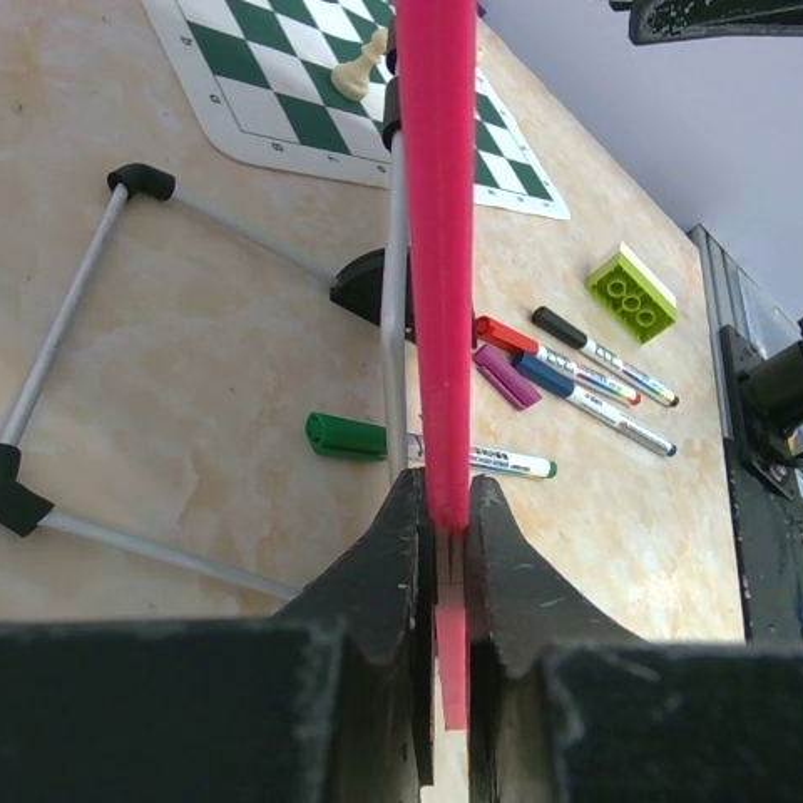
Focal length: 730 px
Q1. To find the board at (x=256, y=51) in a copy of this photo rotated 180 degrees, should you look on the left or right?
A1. right

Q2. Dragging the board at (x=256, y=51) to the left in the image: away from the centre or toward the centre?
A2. away from the centre

